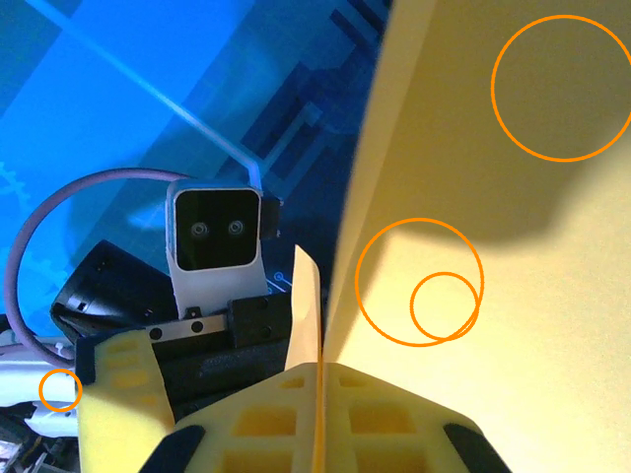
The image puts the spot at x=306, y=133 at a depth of 70.4 centimetres.
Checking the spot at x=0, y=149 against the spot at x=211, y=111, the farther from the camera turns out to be the spot at x=211, y=111.
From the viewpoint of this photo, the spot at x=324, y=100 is 69.8 centimetres away.
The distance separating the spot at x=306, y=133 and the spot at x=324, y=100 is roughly 6.9 centimetres.
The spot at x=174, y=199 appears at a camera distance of 18.0 centimetres.
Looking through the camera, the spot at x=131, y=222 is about 61.5 centimetres away.
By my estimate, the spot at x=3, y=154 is 49.3 centimetres from the camera.
